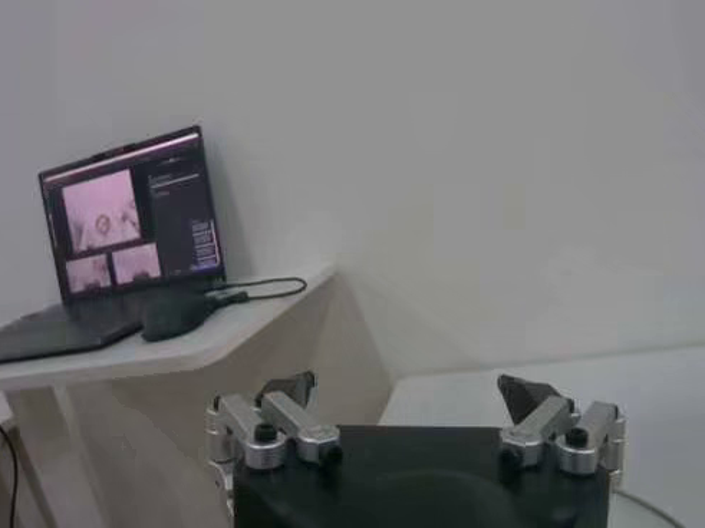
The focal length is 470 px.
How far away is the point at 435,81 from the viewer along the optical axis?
2.174 feet

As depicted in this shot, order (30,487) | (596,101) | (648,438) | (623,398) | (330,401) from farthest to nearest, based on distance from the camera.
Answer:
(30,487) → (330,401) → (596,101) → (623,398) → (648,438)

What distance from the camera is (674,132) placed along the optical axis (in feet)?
1.88

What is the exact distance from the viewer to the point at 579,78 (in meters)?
0.60

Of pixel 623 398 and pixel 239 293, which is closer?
pixel 623 398

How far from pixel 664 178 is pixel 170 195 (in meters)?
0.74

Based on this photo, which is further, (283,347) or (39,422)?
(39,422)

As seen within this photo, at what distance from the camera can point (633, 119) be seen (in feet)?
1.92

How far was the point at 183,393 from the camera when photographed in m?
0.92

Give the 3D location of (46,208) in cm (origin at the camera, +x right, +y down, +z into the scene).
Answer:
(-56.5, -10.2, 91.7)

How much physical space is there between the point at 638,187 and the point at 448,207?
0.26m

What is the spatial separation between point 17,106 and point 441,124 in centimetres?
79.9

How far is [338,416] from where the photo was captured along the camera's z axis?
2.667 ft

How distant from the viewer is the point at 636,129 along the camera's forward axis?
0.59 metres

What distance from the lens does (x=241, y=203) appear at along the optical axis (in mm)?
805

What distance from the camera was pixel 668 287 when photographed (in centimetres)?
60.4

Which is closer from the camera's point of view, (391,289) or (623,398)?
(623,398)

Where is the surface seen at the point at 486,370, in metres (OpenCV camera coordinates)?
(0.201, 0.161, 0.695)

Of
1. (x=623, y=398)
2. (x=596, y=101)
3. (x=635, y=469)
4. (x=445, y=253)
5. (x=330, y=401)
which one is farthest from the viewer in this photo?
(x=330, y=401)

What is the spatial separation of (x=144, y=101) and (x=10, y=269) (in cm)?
47.9

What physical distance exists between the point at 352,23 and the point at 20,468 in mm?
1160

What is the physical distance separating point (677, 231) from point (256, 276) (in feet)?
2.07

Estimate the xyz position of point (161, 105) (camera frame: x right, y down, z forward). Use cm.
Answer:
(-32.1, -26.8, 82.4)
